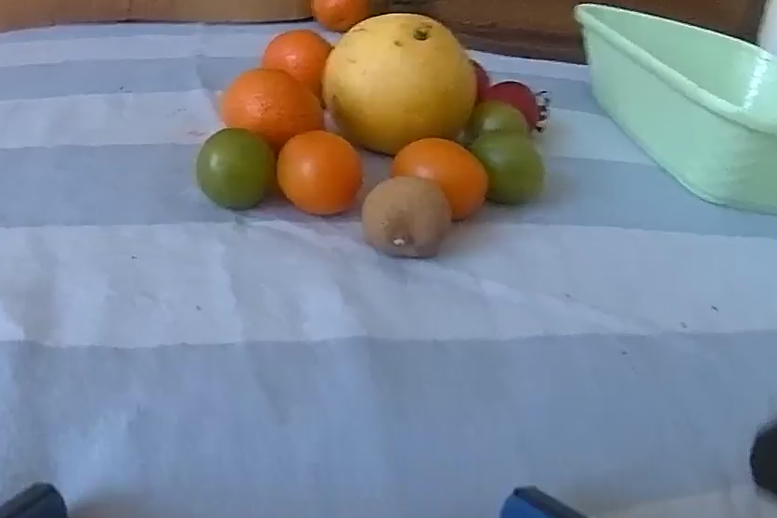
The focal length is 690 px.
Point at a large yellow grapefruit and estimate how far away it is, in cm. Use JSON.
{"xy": [396, 80], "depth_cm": 25.0}
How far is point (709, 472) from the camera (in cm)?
17.0
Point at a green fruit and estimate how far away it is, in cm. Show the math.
Position in the image: (237, 163)
Endpoints: (229, 208), (241, 129)
Span in the image = √((241 − 229)² + (208 − 129)²) = 80 px
Real span ≈ 2.8 cm
Distance from the camera = focal length × real span / span in the image = 690 × 2.8 / 80 = 24.1 cm
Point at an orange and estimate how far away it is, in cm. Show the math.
Position in the image: (319, 172)
Endpoints: (277, 173), (362, 173)
Span in the image = 362 − 277 = 85 px
Real span ≈ 3.0 cm
Distance from the camera = focal length × real span / span in the image = 690 × 3.0 / 85 = 24.4 cm
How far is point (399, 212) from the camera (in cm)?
21.4
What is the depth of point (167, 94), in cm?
31.8
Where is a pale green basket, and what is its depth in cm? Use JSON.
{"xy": [727, 117], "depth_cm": 23.7}
